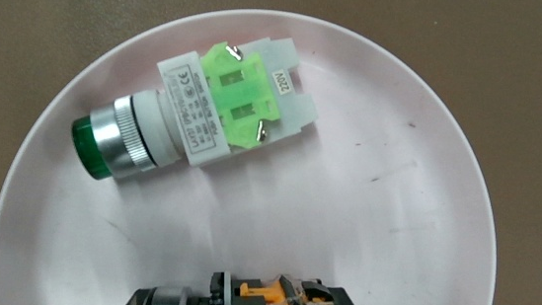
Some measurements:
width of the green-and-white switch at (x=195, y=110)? Best guess: 37 mm.
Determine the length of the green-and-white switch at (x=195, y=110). 78 mm, roughly.
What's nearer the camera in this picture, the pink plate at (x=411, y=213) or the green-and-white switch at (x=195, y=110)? The green-and-white switch is closer.
